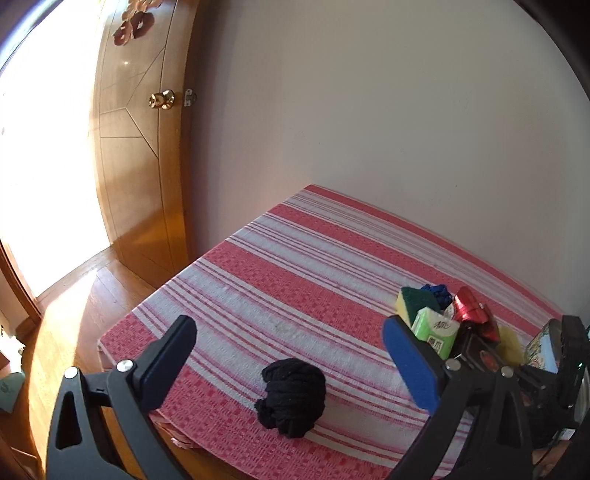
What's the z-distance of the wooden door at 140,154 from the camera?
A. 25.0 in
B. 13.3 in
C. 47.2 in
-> A
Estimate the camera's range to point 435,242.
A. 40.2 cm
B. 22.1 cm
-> A
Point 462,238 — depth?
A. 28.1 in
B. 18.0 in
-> B
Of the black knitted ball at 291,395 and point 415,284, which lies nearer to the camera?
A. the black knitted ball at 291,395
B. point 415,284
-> A
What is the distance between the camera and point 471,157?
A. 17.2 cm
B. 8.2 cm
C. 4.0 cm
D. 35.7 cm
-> D
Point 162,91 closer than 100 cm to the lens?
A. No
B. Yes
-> B
